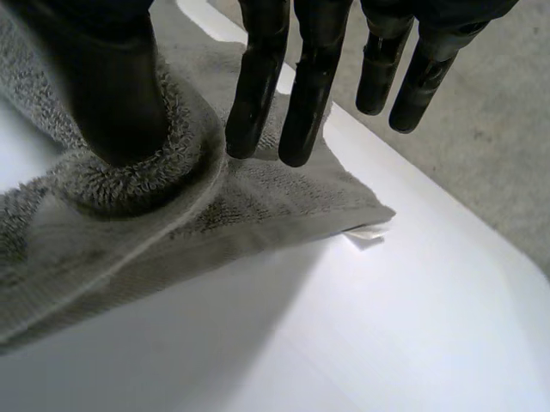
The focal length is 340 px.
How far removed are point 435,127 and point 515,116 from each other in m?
0.117

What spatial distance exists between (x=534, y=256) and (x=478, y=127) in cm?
24.8

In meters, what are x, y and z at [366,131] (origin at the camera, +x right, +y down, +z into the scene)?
(0.168, -0.127, 0.603)

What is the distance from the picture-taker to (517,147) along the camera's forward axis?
0.549m

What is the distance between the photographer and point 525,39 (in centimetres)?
50.4

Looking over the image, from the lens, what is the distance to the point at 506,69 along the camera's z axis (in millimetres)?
525

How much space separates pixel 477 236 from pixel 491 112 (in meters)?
0.207

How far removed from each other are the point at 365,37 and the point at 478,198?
1.149ft

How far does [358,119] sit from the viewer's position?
0.642 metres

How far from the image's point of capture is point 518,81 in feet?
1.715

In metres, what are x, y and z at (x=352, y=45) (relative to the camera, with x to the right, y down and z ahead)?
(0.146, -0.286, 0.608)

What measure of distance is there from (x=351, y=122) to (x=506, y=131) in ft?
0.822

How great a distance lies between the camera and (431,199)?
531mm

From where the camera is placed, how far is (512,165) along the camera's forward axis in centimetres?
56.0

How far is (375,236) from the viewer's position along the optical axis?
372mm

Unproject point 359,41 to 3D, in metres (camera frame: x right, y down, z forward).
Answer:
(0.157, -0.289, 0.602)

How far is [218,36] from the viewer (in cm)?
55.0

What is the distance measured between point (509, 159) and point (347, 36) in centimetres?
34.8
